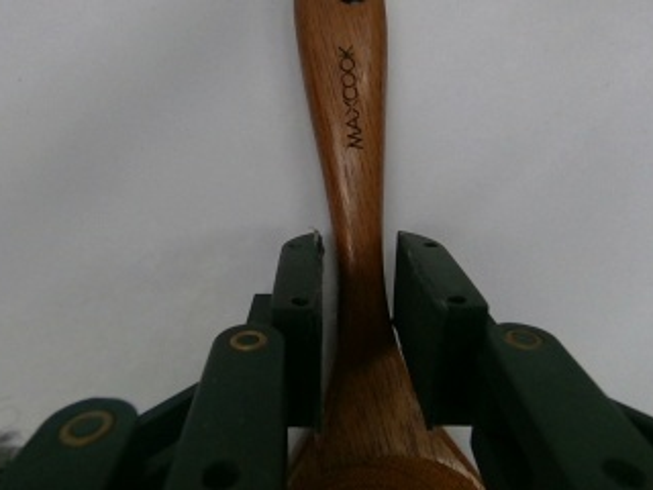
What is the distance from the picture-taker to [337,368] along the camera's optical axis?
0.091 meters

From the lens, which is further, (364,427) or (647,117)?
(647,117)

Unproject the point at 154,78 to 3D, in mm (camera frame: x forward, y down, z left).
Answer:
(115, -44, 46)

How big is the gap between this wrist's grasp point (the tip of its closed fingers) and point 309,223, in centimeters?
1.7

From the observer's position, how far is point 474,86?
0.121m

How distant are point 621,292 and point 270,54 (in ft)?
0.375

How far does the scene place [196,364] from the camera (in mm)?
112

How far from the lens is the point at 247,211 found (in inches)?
4.52

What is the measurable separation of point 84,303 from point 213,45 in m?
0.075

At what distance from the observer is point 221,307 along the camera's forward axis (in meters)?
0.113

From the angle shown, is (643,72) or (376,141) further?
(643,72)

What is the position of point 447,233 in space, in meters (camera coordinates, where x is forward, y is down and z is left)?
(0.119, -0.003, -0.032)

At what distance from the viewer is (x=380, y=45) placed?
94 mm

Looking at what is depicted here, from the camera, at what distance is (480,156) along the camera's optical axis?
120 mm

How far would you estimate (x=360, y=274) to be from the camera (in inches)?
3.67

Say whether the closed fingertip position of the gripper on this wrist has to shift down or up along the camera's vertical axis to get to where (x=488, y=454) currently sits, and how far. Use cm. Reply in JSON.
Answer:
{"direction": "down", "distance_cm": 2.5}

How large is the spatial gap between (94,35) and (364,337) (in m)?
0.104

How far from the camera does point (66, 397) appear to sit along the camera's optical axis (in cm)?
10.9

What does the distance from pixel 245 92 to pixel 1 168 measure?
67mm

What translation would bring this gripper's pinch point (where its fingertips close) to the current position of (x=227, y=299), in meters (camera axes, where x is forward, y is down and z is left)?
(0.000, 0.007, 0.032)

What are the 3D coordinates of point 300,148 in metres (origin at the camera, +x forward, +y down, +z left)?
(0.117, -0.026, 0.007)

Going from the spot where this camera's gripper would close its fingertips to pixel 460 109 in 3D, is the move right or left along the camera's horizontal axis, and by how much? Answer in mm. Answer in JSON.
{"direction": "right", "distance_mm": 30}

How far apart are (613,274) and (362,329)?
0.076 metres

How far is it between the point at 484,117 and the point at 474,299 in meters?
0.067
